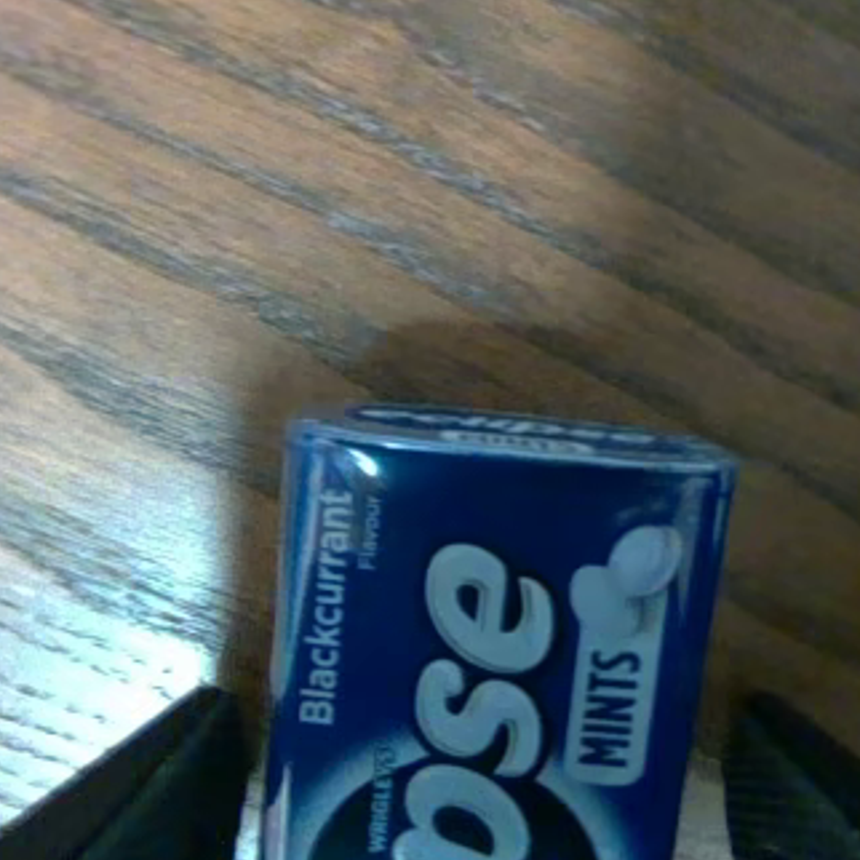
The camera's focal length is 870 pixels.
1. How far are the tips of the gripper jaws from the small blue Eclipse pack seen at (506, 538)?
3.5 cm.
